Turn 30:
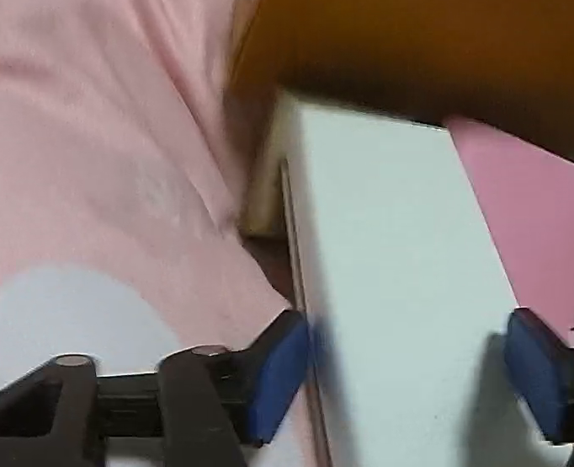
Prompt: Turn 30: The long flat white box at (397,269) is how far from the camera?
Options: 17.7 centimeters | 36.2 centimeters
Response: 17.7 centimeters

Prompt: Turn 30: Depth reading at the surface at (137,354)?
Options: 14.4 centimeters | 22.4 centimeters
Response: 14.4 centimeters

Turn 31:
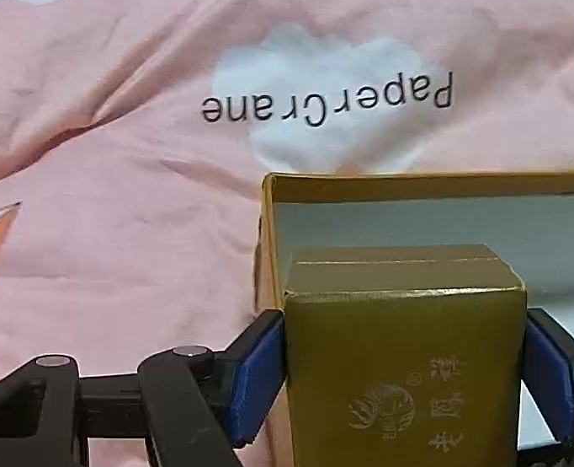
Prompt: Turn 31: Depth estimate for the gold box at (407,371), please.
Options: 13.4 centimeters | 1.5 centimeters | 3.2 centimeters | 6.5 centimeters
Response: 13.4 centimeters

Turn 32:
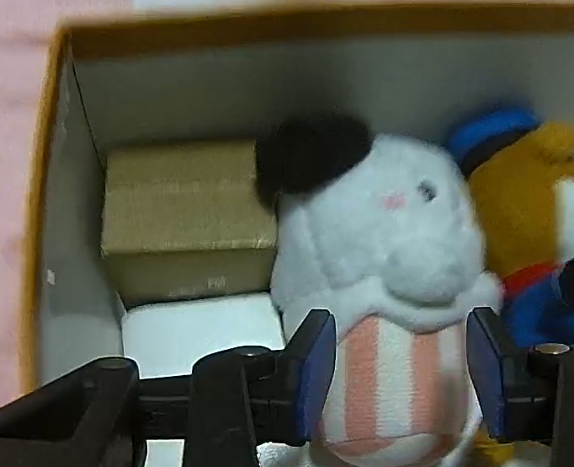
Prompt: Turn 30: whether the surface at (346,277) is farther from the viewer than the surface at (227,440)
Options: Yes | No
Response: Yes

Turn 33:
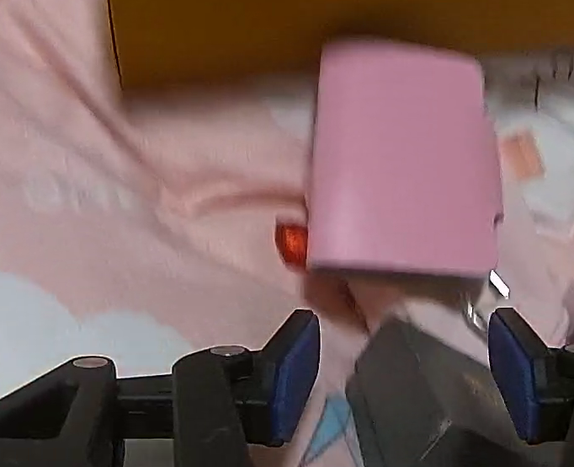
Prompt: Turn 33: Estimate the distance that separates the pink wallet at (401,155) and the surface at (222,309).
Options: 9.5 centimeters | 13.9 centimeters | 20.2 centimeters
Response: 9.5 centimeters

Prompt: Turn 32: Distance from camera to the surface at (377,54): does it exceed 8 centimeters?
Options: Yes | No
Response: Yes

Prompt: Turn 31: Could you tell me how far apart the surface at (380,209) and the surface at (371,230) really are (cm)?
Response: 1.3 centimeters

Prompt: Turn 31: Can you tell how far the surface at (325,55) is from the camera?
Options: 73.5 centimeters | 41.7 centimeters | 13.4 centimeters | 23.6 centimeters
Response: 41.7 centimeters

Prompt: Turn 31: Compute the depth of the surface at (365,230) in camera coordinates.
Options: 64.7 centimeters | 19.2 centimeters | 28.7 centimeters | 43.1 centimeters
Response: 28.7 centimeters

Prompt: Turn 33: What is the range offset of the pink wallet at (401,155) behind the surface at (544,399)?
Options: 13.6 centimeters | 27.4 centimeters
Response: 13.6 centimeters

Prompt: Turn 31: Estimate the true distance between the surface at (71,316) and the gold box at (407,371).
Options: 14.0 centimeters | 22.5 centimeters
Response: 22.5 centimeters

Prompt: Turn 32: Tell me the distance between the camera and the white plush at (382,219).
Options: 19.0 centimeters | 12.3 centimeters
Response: 19.0 centimeters

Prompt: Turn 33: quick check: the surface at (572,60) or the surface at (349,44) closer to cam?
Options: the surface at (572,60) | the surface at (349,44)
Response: the surface at (349,44)

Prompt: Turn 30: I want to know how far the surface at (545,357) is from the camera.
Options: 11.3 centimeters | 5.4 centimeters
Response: 11.3 centimeters

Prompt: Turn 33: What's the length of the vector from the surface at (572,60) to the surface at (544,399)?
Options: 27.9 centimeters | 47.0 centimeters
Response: 27.9 centimeters

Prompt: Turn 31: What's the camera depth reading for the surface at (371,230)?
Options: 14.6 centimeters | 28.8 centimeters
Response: 28.8 centimeters

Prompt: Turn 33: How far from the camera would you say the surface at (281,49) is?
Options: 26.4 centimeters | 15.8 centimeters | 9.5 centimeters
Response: 26.4 centimeters

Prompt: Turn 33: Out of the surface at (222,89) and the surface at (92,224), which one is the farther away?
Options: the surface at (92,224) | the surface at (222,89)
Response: the surface at (222,89)

